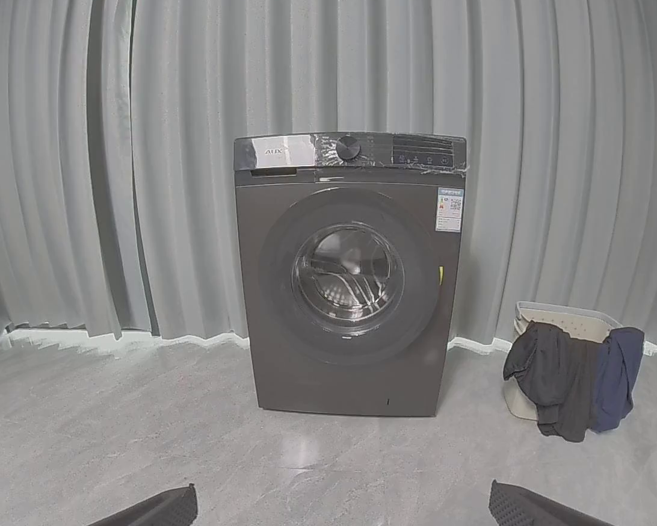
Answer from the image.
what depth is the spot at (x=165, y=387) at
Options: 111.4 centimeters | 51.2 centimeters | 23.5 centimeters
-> 111.4 centimeters
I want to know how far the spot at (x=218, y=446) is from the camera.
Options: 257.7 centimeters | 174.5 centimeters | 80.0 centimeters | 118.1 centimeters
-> 80.0 centimeters
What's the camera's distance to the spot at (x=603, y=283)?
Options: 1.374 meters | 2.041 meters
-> 1.374 meters
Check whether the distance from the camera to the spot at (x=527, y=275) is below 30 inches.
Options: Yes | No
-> No
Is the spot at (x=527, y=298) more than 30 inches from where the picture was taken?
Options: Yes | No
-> Yes
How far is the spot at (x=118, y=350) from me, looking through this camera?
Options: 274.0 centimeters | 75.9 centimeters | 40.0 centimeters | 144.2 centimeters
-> 144.2 centimeters
